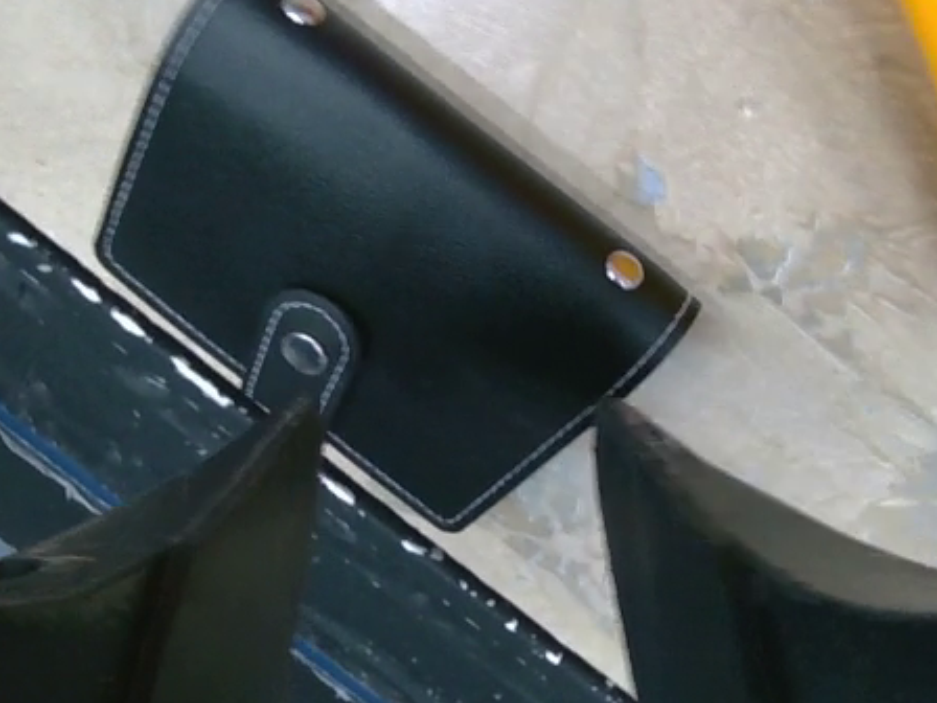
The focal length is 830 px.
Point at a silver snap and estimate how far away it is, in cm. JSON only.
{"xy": [300, 348], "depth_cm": 16.6}
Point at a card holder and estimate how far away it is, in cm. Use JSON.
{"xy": [327, 222], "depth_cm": 15.4}
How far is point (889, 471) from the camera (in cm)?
16.3
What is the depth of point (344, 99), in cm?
14.4
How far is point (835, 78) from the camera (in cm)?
13.4
